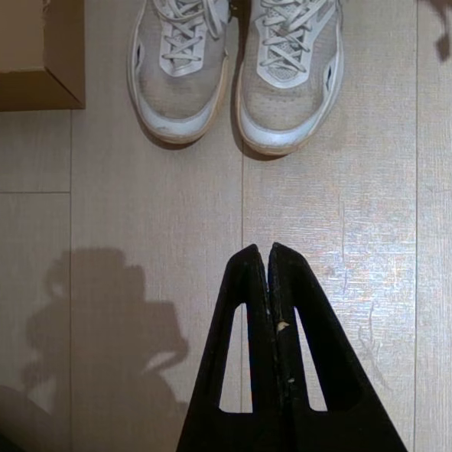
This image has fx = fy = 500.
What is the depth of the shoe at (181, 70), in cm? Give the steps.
Physical span ≈ 10.9 cm
Opposite edges: (129, 68), (226, 73)
Span in the image = √((226 - 129)² + (73 - 68)²) = 97 px
Distance from the camera = focal length × physical span / span in the image = 500 × 10.9 / 97 = 56.2 cm
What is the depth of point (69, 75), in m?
0.54
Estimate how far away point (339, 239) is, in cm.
58.0
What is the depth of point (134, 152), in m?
0.59
